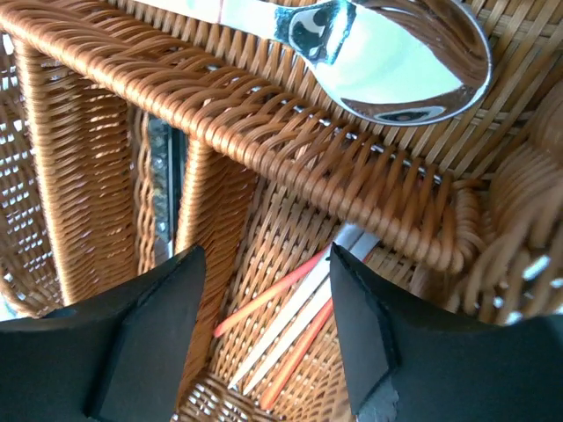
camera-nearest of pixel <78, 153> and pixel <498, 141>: Pixel <498, 141>
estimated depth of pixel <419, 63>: 10.0cm
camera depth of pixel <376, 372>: 8.9cm
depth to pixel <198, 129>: 10.4cm
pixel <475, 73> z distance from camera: 9.7cm
